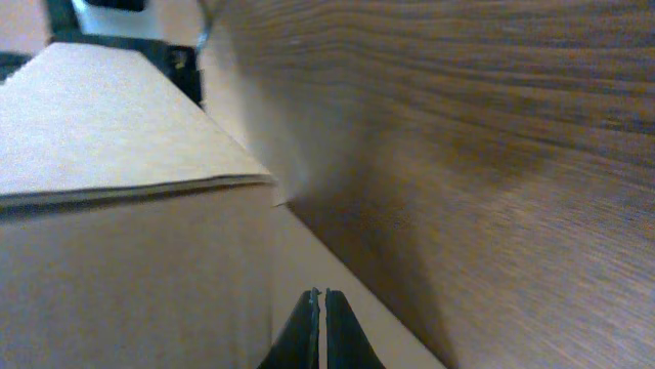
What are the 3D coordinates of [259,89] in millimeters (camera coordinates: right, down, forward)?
(-52, -75, 266)

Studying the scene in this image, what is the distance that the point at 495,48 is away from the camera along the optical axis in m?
0.095

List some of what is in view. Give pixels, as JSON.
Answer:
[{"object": "cardboard", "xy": [113, 122]}]

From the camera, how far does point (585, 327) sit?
96 millimetres

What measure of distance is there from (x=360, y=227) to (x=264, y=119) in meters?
0.136

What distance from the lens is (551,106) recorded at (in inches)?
3.41

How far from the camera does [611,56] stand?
0.240 ft

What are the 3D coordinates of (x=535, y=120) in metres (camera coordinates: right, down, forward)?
(0.058, -0.017, 0.091)

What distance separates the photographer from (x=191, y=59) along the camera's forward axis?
28.5cm

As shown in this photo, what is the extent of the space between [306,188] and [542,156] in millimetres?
170

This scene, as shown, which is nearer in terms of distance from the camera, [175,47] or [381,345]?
[381,345]

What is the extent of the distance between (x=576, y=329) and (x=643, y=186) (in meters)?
0.049

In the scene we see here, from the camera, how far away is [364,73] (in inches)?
5.84

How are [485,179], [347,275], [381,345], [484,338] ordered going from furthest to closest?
[347,275], [381,345], [484,338], [485,179]

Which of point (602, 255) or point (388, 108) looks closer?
point (602, 255)

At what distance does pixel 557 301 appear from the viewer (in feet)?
0.333

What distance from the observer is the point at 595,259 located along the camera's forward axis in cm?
8.8

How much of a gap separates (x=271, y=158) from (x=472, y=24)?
21.4cm
